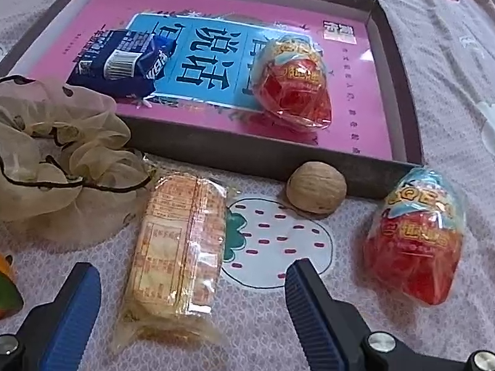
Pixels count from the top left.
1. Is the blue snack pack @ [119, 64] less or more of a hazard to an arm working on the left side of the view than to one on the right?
more
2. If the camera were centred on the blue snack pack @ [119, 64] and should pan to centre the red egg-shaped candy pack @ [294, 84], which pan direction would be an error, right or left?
left
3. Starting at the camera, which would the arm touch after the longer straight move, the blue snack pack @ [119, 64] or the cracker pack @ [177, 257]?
the blue snack pack
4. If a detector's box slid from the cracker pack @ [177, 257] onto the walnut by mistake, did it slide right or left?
right
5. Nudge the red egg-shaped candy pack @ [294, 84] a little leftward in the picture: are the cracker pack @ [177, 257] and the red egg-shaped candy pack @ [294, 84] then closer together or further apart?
closer together
